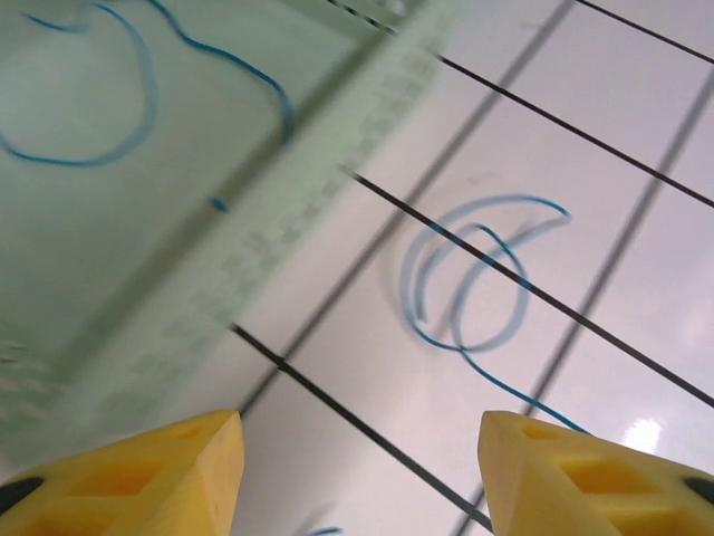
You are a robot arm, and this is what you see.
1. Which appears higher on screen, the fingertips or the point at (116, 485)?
the fingertips
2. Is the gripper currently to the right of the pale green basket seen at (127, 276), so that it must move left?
yes
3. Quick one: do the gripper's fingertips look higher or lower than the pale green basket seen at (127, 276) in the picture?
lower
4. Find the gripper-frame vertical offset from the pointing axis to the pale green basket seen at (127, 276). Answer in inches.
down by 0.9
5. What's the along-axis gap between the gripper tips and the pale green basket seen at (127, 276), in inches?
4.7
